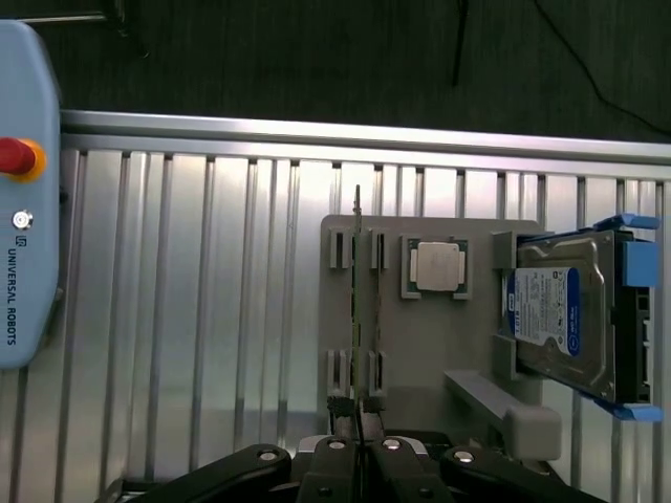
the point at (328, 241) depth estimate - 38 centimetres
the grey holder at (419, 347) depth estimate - 38 centimetres
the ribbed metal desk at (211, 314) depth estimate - 38 centimetres
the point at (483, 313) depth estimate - 38 centimetres
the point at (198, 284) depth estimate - 38 centimetres
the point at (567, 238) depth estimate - 28 centimetres
